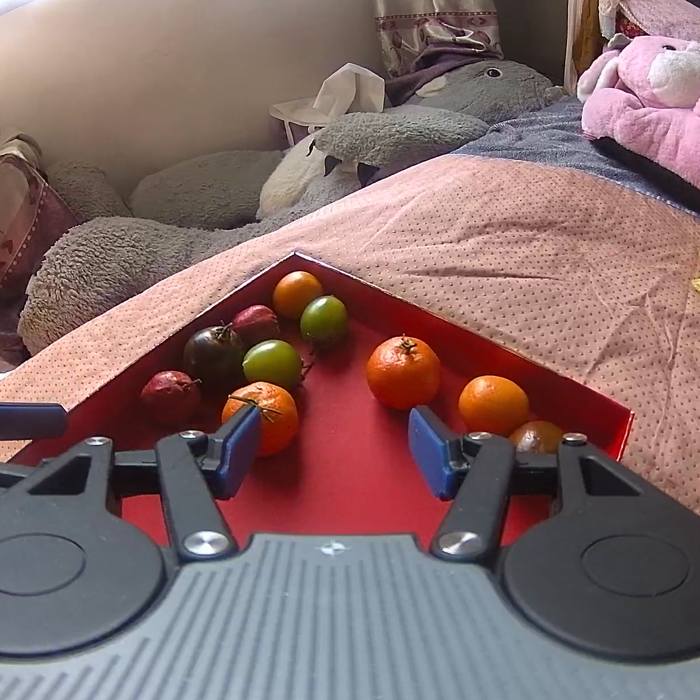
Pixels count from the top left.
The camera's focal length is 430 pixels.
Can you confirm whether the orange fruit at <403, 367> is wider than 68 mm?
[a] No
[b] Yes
a
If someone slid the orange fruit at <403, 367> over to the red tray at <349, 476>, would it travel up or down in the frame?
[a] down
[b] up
a
